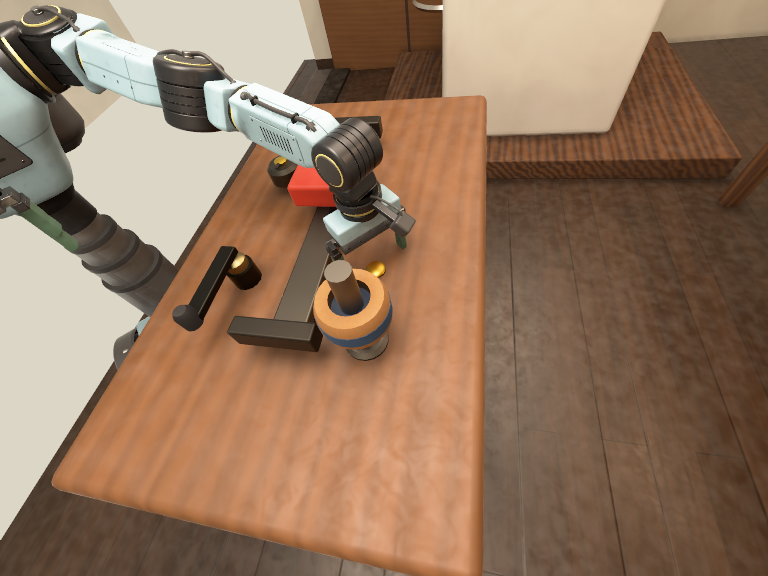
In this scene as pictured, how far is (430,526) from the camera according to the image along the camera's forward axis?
1.257ft

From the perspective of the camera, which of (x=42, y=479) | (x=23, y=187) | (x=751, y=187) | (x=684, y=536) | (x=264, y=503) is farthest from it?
(x=751, y=187)

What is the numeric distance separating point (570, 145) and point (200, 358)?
1.943 meters

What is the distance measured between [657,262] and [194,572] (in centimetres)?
205.5

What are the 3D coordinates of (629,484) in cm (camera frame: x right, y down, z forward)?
(74.6, 59.7, 102.2)

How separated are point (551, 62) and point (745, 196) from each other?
40.82 inches

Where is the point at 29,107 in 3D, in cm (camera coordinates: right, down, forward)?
(-61.7, -31.4, 58.5)

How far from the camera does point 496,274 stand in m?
1.510

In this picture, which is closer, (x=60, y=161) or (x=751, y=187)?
(x=60, y=161)

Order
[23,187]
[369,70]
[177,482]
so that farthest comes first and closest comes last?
[369,70] → [23,187] → [177,482]

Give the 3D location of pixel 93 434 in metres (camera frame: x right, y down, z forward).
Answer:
(-0.433, 0.218, 0.501)

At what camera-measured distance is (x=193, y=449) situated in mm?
469

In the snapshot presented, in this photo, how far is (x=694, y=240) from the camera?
4.811ft

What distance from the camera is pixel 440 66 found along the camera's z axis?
2423 millimetres

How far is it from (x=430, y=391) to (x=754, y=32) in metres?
3.570

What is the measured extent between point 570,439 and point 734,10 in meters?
3.066

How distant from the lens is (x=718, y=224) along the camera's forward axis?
4.905ft

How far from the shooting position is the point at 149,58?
1.692 feet

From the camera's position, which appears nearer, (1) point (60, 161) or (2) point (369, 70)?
(1) point (60, 161)

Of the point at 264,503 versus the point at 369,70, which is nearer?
the point at 264,503

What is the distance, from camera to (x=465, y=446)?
1.391 feet

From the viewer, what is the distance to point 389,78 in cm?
268.1

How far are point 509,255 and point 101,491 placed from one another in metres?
1.525
